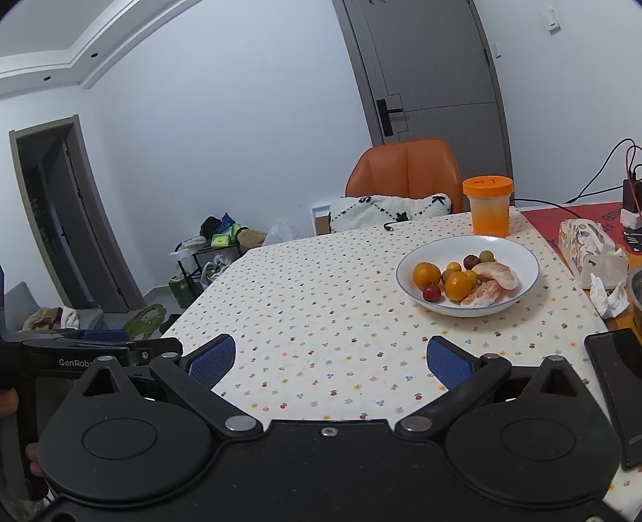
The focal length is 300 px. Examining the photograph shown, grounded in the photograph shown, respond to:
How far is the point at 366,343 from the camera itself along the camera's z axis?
365mm

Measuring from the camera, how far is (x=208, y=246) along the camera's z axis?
7.000 ft

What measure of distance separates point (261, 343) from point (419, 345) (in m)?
0.22

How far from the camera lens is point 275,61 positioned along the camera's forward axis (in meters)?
1.62

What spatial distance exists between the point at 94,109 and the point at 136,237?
1396 millimetres

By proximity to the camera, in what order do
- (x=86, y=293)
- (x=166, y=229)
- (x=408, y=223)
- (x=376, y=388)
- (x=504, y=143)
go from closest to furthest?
(x=376, y=388) → (x=408, y=223) → (x=504, y=143) → (x=166, y=229) → (x=86, y=293)

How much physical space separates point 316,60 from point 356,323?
181.9cm

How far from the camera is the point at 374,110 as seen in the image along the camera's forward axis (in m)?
1.67

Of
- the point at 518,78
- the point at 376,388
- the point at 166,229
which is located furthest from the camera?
the point at 166,229

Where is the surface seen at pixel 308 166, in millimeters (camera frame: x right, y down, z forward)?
(-139, -662, 1919)

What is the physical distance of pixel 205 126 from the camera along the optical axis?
189.3cm

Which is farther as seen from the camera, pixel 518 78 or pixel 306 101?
pixel 306 101

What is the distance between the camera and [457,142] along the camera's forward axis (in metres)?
1.65

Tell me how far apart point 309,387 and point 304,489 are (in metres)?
0.30

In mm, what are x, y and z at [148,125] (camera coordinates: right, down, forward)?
(-1487, -1155, 1941)

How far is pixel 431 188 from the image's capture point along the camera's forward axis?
1049mm

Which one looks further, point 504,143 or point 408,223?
point 504,143

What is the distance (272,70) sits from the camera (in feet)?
5.41

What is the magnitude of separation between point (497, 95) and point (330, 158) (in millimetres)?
1192

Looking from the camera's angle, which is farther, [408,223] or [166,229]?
[166,229]

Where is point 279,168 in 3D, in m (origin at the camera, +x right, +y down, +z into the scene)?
(-0.340, -0.667, 1.959)

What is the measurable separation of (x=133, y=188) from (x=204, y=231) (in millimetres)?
935

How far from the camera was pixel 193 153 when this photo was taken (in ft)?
6.58
